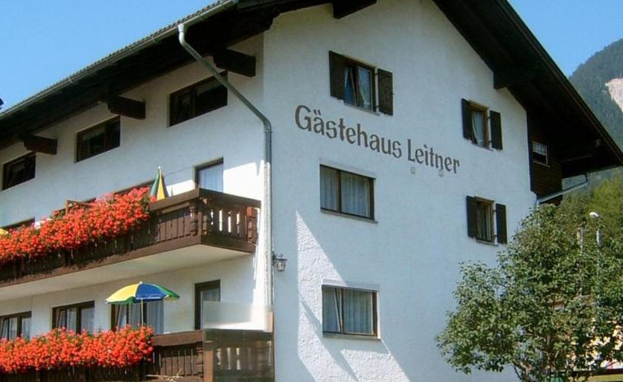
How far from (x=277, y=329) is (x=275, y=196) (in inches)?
99.9

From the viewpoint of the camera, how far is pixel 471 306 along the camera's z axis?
2036 centimetres

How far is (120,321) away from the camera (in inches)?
882

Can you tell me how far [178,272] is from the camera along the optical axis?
20.7 m

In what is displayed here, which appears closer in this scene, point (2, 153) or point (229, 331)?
point (229, 331)

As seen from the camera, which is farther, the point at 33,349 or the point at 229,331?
the point at 33,349

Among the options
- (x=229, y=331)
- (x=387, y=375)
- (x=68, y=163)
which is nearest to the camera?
(x=229, y=331)

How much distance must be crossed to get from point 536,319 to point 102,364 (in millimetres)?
8520

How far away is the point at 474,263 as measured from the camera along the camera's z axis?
24269 mm

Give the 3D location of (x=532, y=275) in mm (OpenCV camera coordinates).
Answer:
(4413, 1683, 20039)

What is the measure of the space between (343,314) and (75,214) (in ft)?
19.7

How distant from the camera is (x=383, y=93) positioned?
74.3ft

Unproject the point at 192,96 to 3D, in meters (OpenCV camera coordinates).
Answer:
(-2.56, -2.03, 21.38)

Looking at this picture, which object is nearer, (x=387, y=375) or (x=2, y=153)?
(x=387, y=375)

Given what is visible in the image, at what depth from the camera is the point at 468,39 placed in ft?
85.1

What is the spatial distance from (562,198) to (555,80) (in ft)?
13.4

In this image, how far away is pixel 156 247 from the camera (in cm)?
1912

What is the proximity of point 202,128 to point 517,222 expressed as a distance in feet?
31.7

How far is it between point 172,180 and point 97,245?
211cm

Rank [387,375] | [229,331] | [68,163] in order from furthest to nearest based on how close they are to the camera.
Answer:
[68,163], [387,375], [229,331]

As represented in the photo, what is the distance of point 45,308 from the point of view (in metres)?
25.0

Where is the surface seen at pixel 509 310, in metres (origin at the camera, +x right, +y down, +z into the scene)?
(3.92, 2.37, 19.89)

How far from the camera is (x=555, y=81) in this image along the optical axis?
26.4 m
